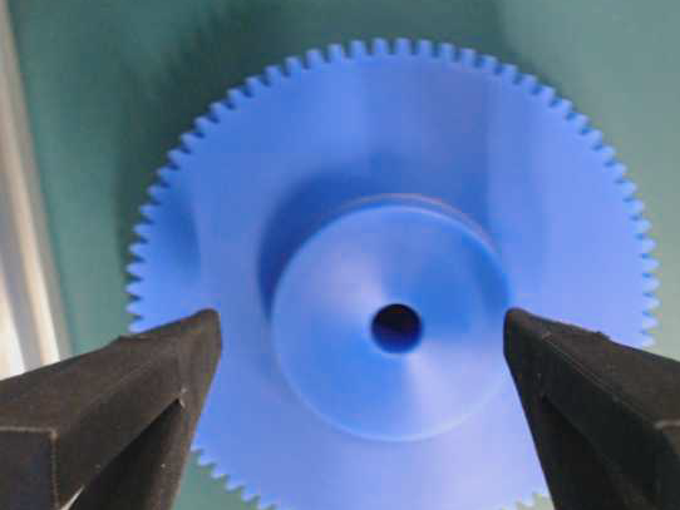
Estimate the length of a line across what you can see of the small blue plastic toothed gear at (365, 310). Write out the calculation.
Physical size ~ 12.5 cm
Endpoints: (243, 494), (523, 75)
Size in the image = sqrt((523 - 243)**2 + (494 - 75)**2) = 504 px
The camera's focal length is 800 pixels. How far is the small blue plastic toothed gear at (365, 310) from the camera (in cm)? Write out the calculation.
Depth = focal length * physical size / size in the image = 800 * 12.5 / 504 = 19.8 cm
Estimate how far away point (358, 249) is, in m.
0.180
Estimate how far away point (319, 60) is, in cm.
17.4
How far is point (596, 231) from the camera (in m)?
0.188
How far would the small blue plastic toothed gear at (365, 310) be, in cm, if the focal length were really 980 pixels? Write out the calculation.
Depth = focal length * physical size / size in the image = 980 * 12.5 / 504 = 24.3 cm
